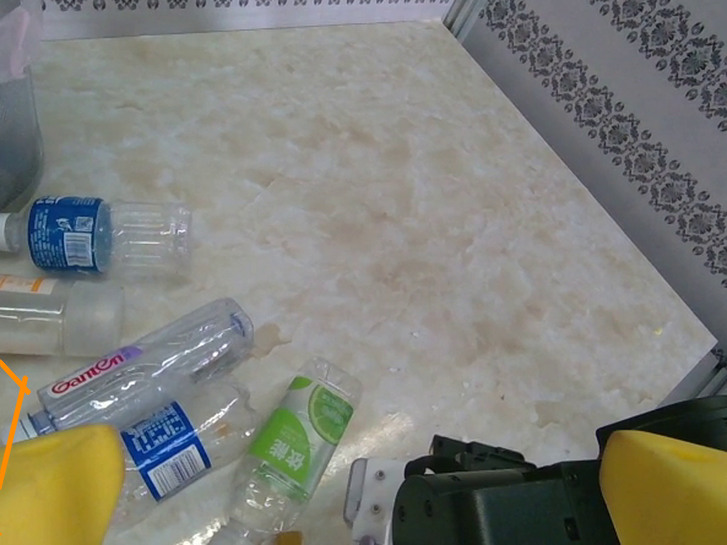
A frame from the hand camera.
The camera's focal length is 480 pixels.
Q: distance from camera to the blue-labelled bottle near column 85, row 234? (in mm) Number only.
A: 374
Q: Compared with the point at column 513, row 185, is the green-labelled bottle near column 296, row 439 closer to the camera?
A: Yes.
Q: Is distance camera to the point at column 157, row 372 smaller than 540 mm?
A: Yes.
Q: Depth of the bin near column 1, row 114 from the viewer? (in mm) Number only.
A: 346
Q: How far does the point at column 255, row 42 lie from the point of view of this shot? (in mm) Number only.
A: 664
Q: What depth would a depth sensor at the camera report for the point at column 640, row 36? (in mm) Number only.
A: 683
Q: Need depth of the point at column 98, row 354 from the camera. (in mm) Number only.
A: 365
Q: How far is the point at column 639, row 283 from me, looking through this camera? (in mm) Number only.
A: 691
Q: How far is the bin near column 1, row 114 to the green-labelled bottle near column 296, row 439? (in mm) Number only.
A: 320
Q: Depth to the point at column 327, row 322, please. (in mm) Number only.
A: 479
